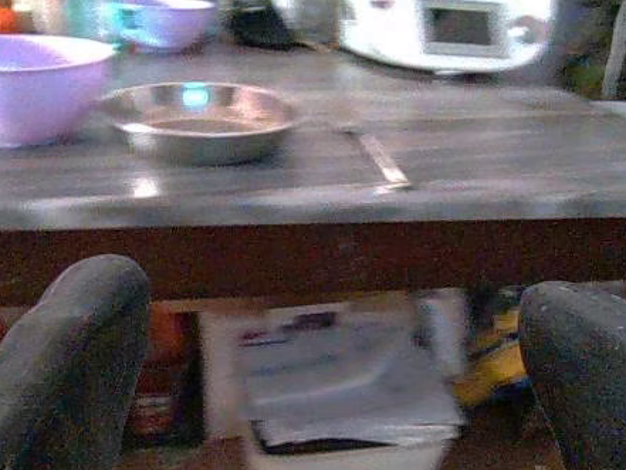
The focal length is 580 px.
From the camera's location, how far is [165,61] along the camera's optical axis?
0.74 m

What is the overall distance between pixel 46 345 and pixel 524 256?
430mm

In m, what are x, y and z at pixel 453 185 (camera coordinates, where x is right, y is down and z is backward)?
(0.100, -0.035, -0.416)

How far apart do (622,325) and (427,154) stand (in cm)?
40.7

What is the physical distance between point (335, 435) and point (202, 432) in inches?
14.59

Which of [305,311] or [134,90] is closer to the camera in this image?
[134,90]

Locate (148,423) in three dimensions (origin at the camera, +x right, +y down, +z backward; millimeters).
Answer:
(-308, 354, -1056)

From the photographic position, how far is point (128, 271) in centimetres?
9.2

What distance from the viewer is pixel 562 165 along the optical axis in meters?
0.48

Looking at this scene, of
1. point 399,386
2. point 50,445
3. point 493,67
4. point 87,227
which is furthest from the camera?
point 399,386

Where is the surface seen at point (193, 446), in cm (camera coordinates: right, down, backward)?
(-23.0, 40.9, -109.0)

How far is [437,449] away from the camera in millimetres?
888

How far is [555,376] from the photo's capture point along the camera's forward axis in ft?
0.29

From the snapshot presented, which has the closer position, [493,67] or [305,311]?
[493,67]

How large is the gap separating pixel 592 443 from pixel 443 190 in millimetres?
337

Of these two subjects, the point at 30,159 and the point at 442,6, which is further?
the point at 442,6

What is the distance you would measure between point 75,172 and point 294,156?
0.16 metres

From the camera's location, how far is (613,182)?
44.9cm

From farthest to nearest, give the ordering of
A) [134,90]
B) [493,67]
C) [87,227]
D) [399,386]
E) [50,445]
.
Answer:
[399,386], [493,67], [134,90], [87,227], [50,445]

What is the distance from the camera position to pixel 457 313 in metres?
1.00

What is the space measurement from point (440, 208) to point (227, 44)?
592 millimetres

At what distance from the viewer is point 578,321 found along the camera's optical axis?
8.6cm

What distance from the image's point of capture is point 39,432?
0.06 meters
